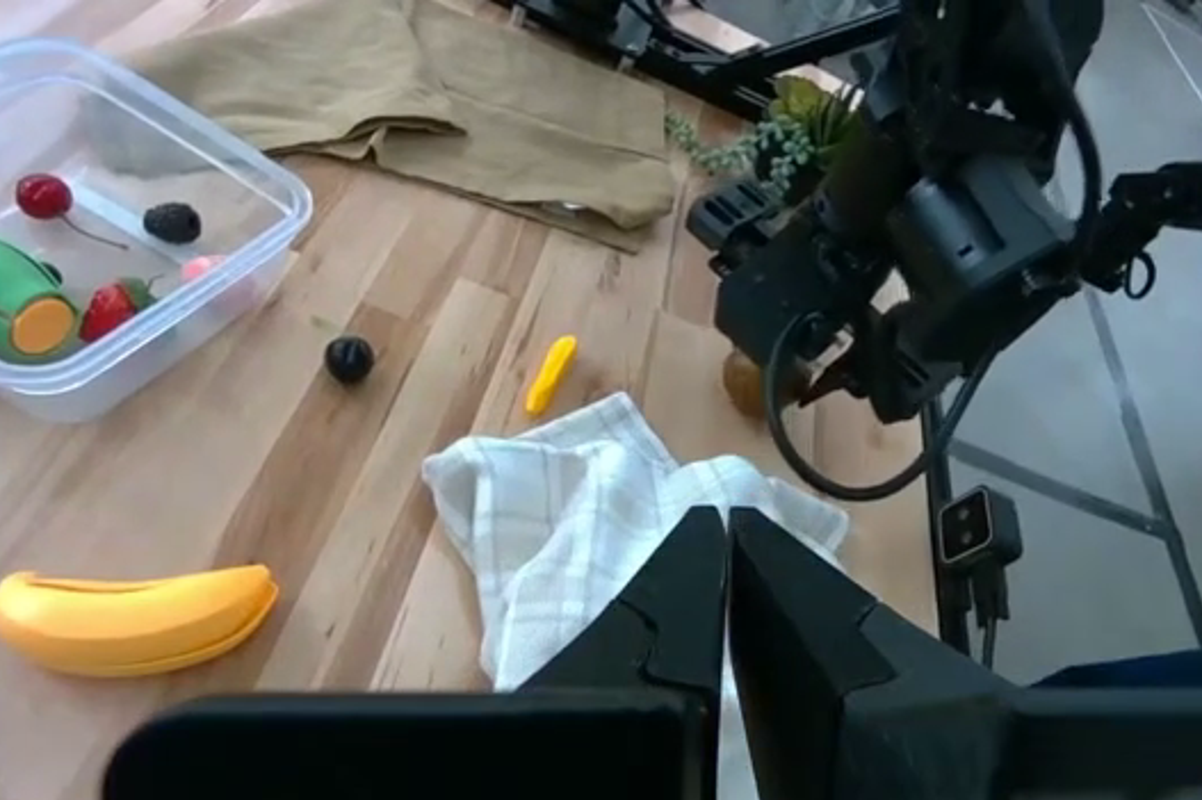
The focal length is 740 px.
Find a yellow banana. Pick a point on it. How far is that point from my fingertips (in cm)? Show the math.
Where the fingertips would meet: pixel (737, 545), depth: about 11.0 cm
Yellow banana: pixel (94, 627), depth: about 27.8 cm
Forward = object depth - fingertip depth = 27.8 - 11.0 = 16.8 cm
Right of the fingertips: about -22.8 cm
Down from the fingertips: about 6.1 cm
Distance = sqrt(forward^2 + right^2 + down^2) = sqrt(16.8^2 + (-22.8)^2 + 6.1^2) = 29.0 cm
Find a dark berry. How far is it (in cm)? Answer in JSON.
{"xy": [169, 219], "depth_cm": 39.9}
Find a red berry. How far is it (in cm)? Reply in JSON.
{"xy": [42, 192], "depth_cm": 37.8}
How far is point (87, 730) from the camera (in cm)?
28.3
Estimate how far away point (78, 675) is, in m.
0.291
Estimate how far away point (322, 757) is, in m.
0.034
